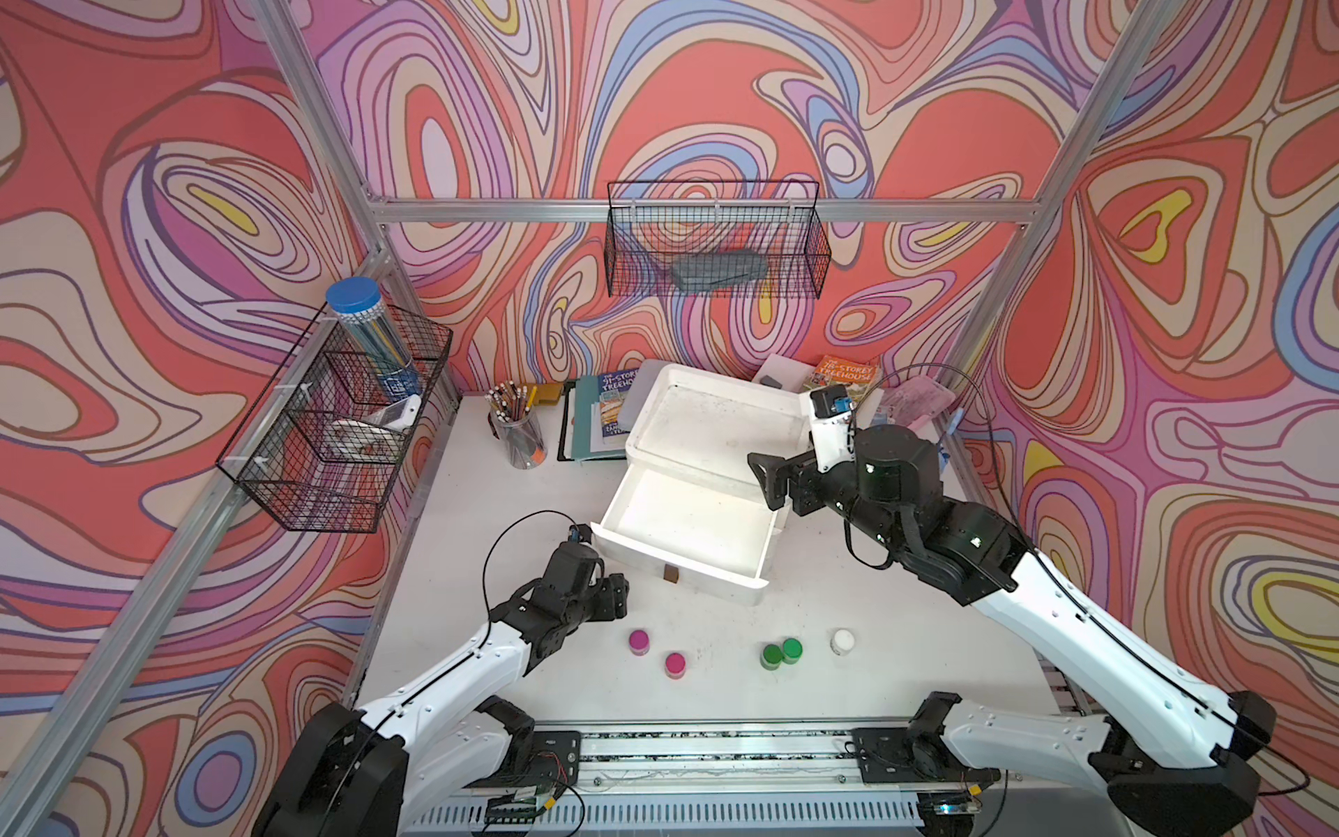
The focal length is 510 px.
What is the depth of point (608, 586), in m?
0.773
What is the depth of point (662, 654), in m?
0.842
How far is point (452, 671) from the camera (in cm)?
51.3
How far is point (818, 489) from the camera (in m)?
0.577
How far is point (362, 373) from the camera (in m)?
0.782
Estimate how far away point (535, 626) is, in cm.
61.0
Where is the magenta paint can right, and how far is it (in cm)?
(675, 665), 80.9 cm
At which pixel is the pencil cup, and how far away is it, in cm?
(510, 404), 100.3 cm
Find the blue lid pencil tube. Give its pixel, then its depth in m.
(357, 300), 0.702 m
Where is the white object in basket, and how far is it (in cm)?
(392, 417), 74.1 cm
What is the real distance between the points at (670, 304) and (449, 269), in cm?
44.7
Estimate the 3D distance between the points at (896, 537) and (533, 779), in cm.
61.3
